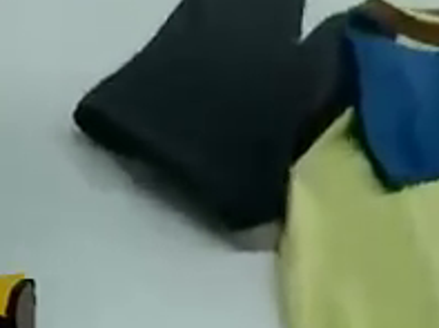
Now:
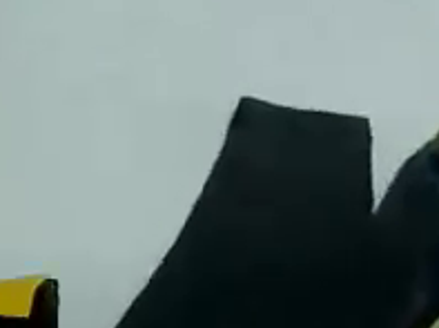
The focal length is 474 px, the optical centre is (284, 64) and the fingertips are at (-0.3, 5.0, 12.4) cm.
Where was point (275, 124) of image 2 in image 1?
out of view
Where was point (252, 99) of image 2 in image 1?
out of view
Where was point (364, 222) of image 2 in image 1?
[290, 45]
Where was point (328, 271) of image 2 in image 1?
[258, 70]
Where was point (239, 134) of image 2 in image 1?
out of view
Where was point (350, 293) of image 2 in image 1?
[274, 84]
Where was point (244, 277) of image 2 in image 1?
[193, 66]
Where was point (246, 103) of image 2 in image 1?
out of view
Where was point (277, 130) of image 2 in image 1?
out of view
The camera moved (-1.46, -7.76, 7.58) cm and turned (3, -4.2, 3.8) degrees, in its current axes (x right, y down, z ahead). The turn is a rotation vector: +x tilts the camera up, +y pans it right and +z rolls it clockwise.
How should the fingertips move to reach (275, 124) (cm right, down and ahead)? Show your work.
Match in image 1: out of view, so can't triangulate
Depth: about 29.0 cm
Right of the camera = (x - centre x) * depth / focal length = (275 - 284) * 29.0 / 474 = -0.6 cm
Down from the camera = (y - centre y) * depth / focal length = (124 - 64) * 29.0 / 474 = 3.7 cm
From the fingertips = (right, down, depth) - fingertips = (-0.6, 3.7, 29.0) - (-0.3, 5.0, 12.4) = (-0.3, -1.3, 16.6) cm
Is that point where the fingertips would close? no
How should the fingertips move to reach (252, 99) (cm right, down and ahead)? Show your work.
Match in image 1: out of view, so can't triangulate
Depth: about 30.3 cm
Right of the camera = (x - centre x) * depth / focal length = (252 - 284) * 30.3 / 474 = -2.0 cm
Down from the camera = (y - centre y) * depth / focal length = (99 - 64) * 30.3 / 474 = 2.2 cm
From the fingertips = (right, down, depth) - fingertips = (-2.0, 2.2, 30.3) - (-0.3, 5.0, 12.4) = (-1.7, -2.8, 17.9) cm
Is that point where the fingertips would close? no
